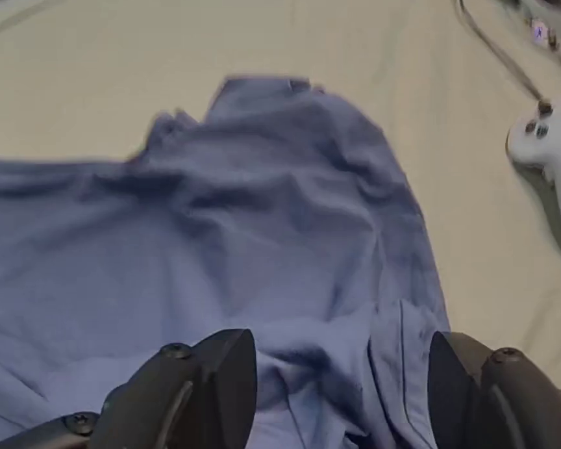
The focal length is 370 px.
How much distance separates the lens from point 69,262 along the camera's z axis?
252 mm

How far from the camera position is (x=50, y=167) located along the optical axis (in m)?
0.30

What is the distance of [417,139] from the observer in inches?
10.59

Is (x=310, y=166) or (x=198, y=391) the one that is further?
(x=310, y=166)

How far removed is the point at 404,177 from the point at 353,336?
0.12 metres

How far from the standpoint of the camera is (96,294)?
0.24 m

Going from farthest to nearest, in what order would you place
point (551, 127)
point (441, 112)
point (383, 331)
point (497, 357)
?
point (441, 112) → point (551, 127) → point (383, 331) → point (497, 357)

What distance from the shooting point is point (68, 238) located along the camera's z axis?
0.26 m

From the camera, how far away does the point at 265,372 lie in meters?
0.19

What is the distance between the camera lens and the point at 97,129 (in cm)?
32.5

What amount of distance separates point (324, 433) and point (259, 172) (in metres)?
0.16

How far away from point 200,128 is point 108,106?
161 mm

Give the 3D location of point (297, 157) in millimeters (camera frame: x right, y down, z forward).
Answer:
(11, -45, 246)

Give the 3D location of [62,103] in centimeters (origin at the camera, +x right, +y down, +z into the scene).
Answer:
(-25.1, -12.4, 36.0)

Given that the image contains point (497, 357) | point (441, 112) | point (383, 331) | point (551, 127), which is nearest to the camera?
point (497, 357)

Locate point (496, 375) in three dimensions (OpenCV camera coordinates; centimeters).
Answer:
(5.0, 3.9, 7.5)

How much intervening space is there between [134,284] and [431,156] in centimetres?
23.2

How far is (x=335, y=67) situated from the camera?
32.7cm

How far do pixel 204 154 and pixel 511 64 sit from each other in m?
0.32

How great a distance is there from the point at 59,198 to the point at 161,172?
119 mm

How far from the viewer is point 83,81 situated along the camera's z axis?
377mm

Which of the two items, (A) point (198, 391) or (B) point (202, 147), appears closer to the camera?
(A) point (198, 391)

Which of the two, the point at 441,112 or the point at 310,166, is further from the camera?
the point at 441,112
